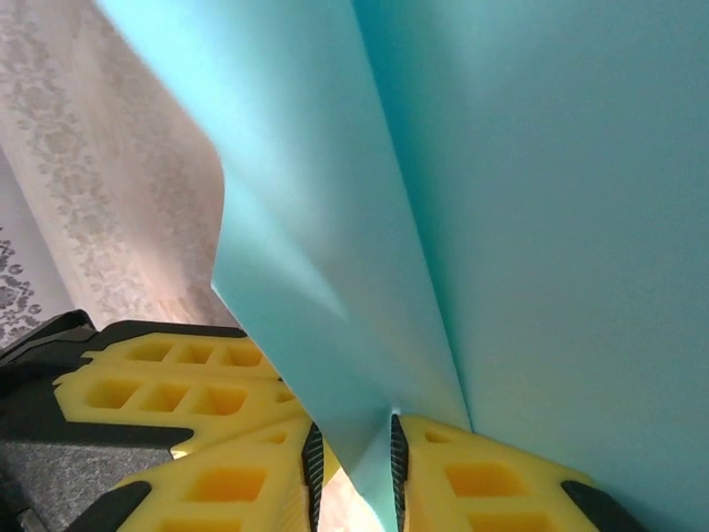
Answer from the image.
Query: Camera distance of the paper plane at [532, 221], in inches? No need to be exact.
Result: 2 in
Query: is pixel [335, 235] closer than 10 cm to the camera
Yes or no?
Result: yes
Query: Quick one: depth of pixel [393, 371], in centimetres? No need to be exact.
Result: 8 cm
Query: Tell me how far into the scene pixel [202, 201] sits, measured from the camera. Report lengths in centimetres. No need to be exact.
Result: 13 cm
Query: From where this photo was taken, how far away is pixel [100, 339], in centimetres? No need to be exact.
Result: 12 cm
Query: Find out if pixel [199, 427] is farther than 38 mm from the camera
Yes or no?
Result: yes
